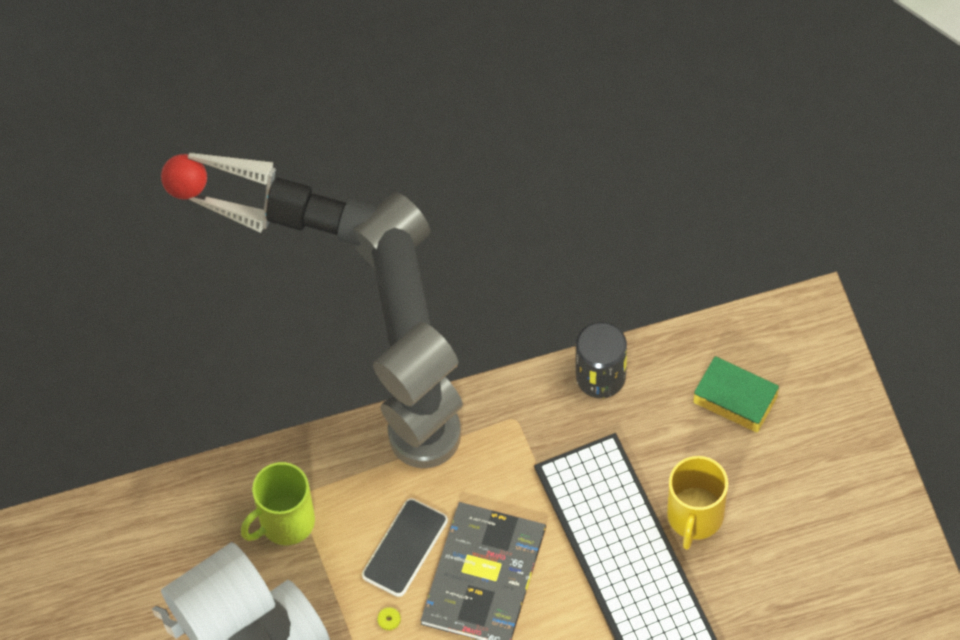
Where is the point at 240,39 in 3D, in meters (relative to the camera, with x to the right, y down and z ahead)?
(-0.444, -0.521, 5.474)

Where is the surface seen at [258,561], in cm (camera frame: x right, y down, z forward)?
(-31.7, 34.6, 422.5)

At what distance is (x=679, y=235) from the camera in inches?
207.00

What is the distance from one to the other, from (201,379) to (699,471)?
1250 millimetres

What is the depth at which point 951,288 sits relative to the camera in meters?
5.193

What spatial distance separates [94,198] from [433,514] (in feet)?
4.435

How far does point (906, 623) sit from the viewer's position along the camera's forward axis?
415.3 centimetres

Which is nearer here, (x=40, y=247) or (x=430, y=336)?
(x=430, y=336)

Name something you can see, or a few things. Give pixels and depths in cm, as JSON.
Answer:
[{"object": "keyboard", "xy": [622, 544], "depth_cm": 420.4}, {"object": "gear", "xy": [391, 623], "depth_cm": 416.7}]

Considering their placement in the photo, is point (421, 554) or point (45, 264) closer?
point (421, 554)

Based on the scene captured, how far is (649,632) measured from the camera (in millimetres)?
4142

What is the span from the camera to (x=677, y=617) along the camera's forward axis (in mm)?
4148

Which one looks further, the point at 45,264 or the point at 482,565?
the point at 45,264

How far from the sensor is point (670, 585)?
13.693 ft

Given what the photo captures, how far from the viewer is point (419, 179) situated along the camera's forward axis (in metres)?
5.326

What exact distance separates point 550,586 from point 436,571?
0.536ft

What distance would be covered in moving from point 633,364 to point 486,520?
33.4 cm

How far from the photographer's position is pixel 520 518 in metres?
4.226
